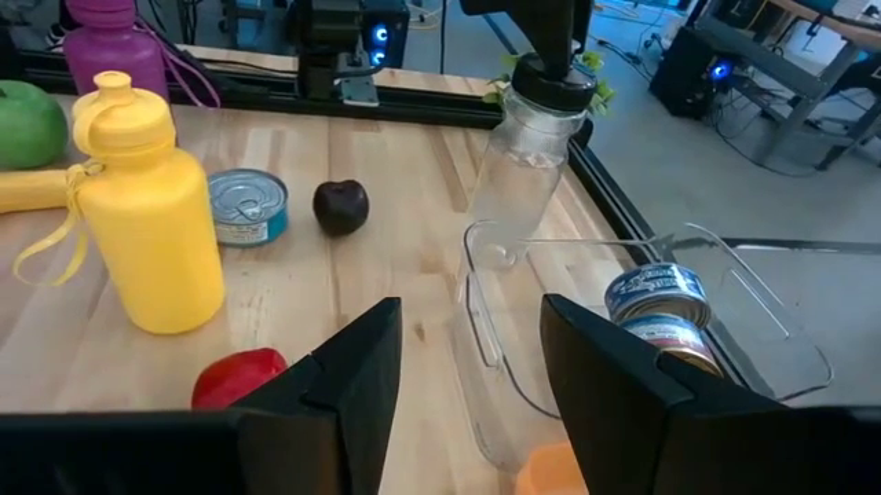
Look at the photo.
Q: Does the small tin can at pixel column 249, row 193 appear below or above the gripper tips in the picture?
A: above
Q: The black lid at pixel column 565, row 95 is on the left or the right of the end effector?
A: right
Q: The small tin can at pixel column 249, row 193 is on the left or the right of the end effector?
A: left
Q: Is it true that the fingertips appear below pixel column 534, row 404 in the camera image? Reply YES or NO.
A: NO
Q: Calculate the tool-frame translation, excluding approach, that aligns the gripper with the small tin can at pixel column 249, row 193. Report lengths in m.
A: 0.195 to the left; 0.050 down
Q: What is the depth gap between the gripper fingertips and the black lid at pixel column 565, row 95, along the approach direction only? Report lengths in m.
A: 0.267
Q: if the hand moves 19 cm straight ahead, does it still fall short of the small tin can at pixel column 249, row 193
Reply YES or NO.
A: YES
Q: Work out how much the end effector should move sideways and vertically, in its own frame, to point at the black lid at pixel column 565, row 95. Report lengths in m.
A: 0.086 to the right; 0.042 up
